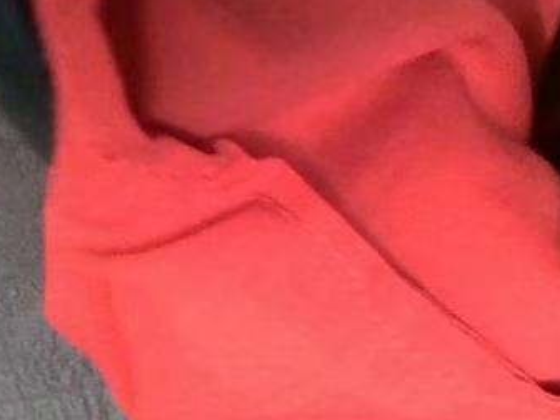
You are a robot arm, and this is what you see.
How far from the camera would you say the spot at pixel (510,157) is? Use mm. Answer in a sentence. Looking through the camera, the spot at pixel (510,157) is about 76 millimeters away.
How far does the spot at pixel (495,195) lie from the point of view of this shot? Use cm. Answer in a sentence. Looking through the camera, the spot at pixel (495,195) is about 7 centimeters away.
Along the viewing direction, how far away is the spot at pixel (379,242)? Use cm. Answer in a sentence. From the lens, the spot at pixel (379,242) is about 7 centimeters away.
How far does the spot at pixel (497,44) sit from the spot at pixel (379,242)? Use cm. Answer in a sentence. A straight line from the spot at pixel (379,242) to the spot at pixel (497,44) would be 3 centimeters long.
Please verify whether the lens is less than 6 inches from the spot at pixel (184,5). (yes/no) Yes.
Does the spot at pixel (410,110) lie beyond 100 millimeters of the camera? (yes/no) No.
